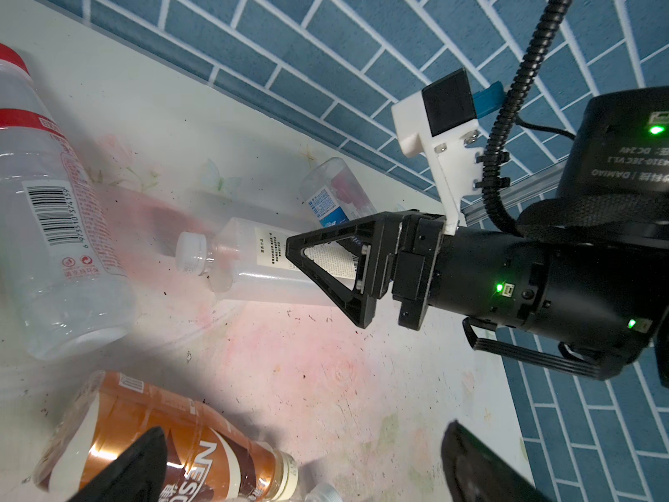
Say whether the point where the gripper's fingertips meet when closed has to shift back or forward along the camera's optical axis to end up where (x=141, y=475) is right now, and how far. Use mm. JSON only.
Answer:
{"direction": "back", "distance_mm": 22}

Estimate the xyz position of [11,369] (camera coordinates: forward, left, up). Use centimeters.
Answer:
(14.7, 20.0, -6.7)

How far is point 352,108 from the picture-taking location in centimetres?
42.8

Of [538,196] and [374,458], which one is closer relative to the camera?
[374,458]

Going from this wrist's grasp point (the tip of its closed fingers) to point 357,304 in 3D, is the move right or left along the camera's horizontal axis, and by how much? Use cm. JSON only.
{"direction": "right", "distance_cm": 2.5}

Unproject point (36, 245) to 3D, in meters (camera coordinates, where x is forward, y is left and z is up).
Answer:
(0.139, 0.166, 0.004)

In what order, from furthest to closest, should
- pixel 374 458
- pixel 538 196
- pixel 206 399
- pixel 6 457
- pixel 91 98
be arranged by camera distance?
pixel 538 196, pixel 374 458, pixel 91 98, pixel 206 399, pixel 6 457

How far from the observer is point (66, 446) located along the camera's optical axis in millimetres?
113

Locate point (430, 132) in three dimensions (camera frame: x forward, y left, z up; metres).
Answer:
(0.193, -0.060, 0.069)

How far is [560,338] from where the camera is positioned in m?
0.159

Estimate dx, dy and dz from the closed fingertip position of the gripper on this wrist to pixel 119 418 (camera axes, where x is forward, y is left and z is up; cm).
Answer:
(4.1, 10.2, -2.4)

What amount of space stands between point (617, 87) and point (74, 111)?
2.236 ft

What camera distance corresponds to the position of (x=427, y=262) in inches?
6.61

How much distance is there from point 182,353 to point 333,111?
0.360 metres

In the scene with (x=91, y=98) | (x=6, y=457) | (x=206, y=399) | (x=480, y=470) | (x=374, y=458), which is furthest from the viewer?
(x=374, y=458)

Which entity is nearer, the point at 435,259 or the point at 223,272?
the point at 435,259

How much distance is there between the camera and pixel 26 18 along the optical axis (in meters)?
0.222

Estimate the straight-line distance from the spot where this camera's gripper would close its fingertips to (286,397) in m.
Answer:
0.191

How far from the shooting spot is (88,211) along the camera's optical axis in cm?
16.7

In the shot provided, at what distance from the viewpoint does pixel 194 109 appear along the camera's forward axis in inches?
11.86

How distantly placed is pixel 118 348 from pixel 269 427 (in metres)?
0.141

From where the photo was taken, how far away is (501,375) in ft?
1.899

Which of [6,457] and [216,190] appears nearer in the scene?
[6,457]

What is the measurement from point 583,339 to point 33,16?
448mm

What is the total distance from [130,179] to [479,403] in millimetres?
578

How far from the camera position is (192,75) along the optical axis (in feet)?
1.099

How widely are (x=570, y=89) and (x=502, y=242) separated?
0.430 metres
